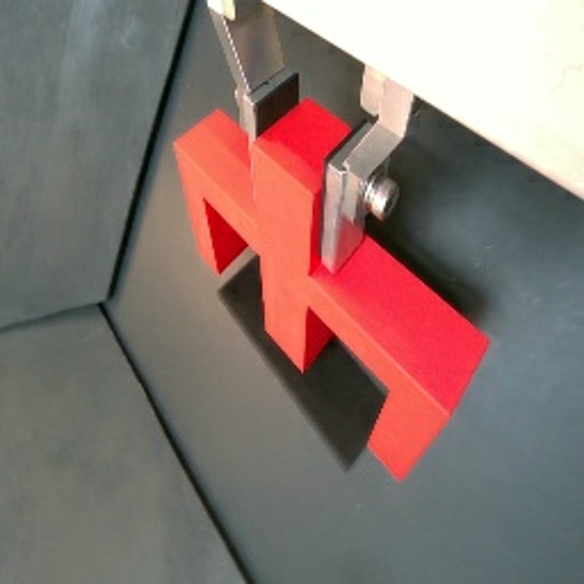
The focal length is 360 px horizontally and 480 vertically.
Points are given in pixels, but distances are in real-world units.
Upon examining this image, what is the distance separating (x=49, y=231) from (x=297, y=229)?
0.322 m

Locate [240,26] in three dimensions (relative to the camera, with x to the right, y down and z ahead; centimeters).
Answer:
(-1.5, -6.6, 11.7)

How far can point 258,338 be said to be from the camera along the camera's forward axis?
0.229 metres

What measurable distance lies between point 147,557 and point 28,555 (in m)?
0.102

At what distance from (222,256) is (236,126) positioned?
6.1 centimetres

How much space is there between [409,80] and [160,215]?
0.969ft

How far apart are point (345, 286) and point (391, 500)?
0.137m

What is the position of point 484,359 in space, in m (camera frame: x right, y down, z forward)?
(0.106, 0.027, 0.189)

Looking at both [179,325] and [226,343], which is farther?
[179,325]

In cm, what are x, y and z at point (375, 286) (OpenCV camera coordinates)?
(3.5, -0.2, 14.0)

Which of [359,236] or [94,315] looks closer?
[359,236]

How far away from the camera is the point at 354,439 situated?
0.202 metres

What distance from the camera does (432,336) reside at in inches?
5.15

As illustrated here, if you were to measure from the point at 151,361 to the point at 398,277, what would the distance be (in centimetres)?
28.3

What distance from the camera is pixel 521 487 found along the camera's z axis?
18.2cm

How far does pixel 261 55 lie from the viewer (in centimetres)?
12.5

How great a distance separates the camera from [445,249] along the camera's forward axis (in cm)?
19.6

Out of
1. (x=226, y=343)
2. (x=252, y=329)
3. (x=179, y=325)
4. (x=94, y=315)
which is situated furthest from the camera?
(x=94, y=315)

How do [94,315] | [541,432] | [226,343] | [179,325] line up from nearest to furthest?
[541,432]
[226,343]
[179,325]
[94,315]

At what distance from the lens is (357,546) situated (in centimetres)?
23.8

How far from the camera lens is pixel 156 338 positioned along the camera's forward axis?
348 millimetres

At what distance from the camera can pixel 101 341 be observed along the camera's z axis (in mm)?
377
